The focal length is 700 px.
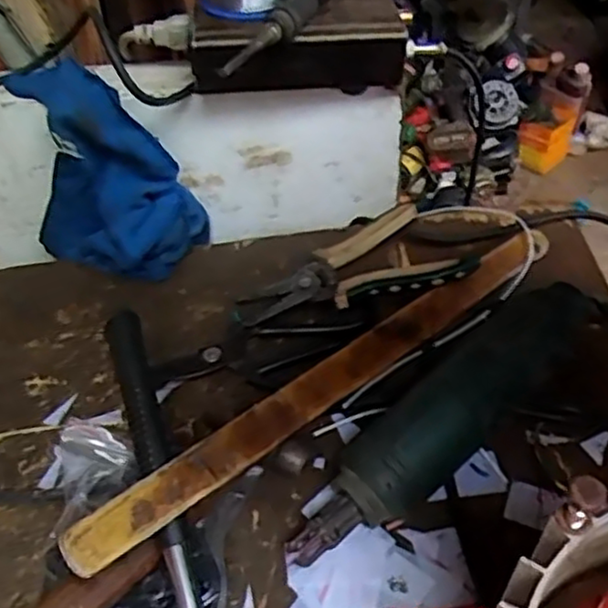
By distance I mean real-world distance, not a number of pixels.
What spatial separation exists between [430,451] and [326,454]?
76 mm

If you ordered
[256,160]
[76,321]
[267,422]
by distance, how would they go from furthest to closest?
[256,160], [76,321], [267,422]

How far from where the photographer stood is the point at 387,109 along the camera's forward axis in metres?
0.52

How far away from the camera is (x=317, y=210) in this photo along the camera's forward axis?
56.8 cm

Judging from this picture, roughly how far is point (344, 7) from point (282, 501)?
334 mm

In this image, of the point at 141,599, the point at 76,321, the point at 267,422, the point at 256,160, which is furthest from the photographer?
the point at 256,160

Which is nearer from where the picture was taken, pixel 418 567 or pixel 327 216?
pixel 418 567

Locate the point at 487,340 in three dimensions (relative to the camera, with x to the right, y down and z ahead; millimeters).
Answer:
(107, 22, 413)

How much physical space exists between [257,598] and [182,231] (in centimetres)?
27.5

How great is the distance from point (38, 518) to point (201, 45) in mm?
309

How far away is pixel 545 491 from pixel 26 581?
0.960 feet

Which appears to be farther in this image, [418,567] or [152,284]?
[152,284]

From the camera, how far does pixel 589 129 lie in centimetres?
160.6

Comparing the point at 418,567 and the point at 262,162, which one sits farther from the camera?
the point at 262,162

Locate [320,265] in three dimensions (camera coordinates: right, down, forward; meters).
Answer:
(0.012, -0.028, 0.508)

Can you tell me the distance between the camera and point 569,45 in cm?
178.2

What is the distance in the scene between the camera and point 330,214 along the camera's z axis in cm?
56.8

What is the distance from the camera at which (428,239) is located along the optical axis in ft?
1.78

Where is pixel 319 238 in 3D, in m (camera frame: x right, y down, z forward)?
(0.012, -0.051, 0.549)

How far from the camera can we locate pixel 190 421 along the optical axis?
1.445 ft

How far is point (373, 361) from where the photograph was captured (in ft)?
1.38

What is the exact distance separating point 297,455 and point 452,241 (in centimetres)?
22.6

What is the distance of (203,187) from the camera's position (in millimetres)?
546
